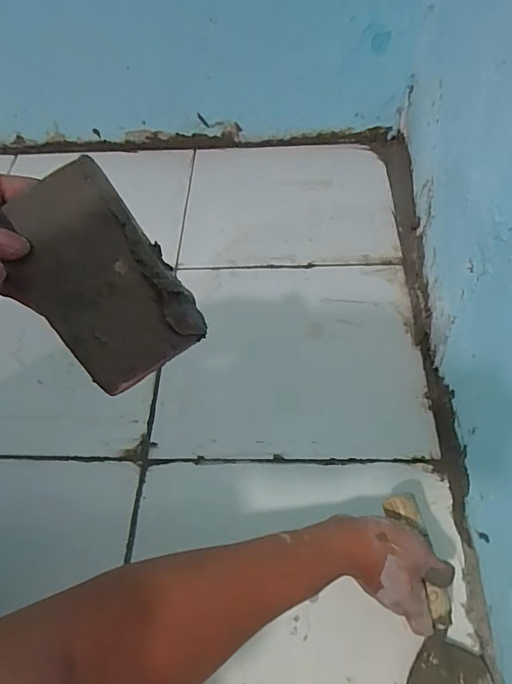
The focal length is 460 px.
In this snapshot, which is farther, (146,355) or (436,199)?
(436,199)

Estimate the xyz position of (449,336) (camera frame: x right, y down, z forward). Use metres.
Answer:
(0.264, -0.007, 0.631)

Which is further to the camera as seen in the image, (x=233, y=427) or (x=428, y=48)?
(x=428, y=48)

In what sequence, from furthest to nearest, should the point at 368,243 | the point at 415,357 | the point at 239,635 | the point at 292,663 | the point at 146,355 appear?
the point at 368,243, the point at 415,357, the point at 292,663, the point at 239,635, the point at 146,355

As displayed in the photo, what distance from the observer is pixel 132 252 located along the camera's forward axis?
0.264 m

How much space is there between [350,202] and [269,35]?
1.338ft

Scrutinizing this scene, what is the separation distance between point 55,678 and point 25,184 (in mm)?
298

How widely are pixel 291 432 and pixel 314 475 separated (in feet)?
0.223

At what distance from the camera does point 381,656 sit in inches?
18.88

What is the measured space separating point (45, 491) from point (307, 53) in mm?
968

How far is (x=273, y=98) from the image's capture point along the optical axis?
115.0 centimetres

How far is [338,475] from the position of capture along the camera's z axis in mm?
600

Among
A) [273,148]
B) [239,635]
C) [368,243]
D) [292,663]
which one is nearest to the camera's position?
[239,635]

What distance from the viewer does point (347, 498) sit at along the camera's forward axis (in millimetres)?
579

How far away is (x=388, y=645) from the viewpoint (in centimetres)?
48.4

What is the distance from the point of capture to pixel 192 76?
114.2cm

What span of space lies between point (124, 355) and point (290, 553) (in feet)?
0.826

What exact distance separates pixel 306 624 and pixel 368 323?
16.64 inches

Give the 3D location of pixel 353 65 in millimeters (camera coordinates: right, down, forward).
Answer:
(192, -543, 928)

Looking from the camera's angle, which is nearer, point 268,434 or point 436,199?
point 268,434

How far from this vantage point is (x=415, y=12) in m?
0.826

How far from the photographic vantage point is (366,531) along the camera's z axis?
0.421 meters

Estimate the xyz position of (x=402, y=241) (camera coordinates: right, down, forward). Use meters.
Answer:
(0.263, -0.179, 0.835)
